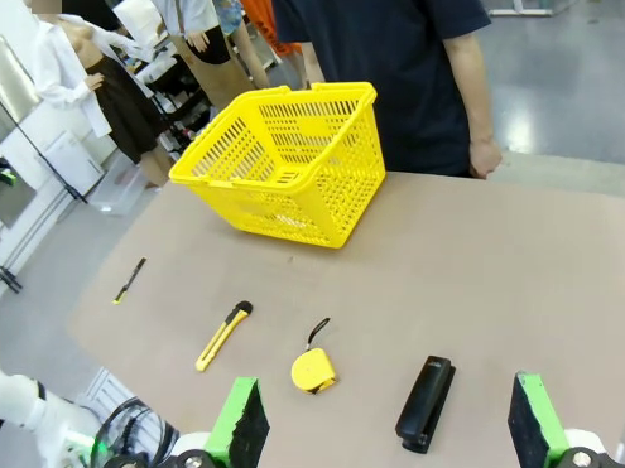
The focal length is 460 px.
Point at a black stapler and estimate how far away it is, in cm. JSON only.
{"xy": [427, 403], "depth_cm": 51.9}
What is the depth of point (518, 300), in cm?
60.8
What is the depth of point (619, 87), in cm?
225.6
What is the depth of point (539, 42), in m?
2.795
